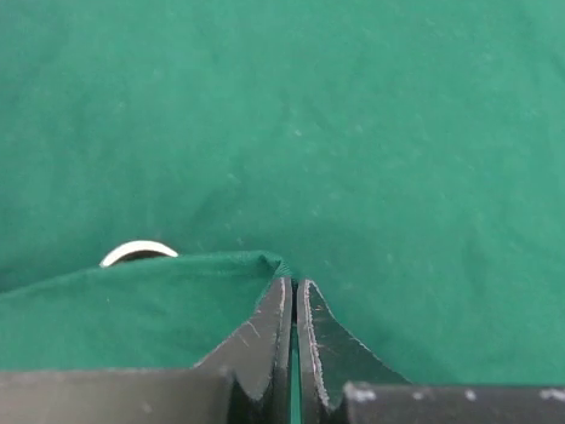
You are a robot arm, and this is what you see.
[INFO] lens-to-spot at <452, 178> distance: 0.284 m
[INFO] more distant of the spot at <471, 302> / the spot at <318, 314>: The spot at <471, 302>
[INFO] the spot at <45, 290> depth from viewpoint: 0.293 m
